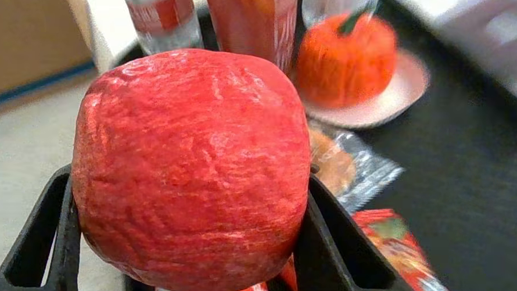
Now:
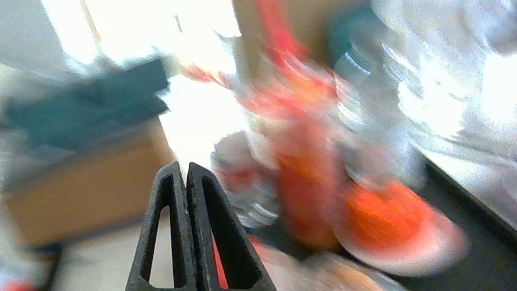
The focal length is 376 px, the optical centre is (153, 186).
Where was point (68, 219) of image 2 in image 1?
out of view
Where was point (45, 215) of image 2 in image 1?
out of view
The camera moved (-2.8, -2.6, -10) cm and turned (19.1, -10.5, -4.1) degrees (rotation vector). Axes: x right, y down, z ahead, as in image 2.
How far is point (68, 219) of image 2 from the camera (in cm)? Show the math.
In image 1: out of view, so can't triangulate
Depth by eye ≈ 59.2 cm
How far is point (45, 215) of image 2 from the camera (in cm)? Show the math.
In image 1: out of view, so can't triangulate
Depth by eye ≈ 58.7 cm
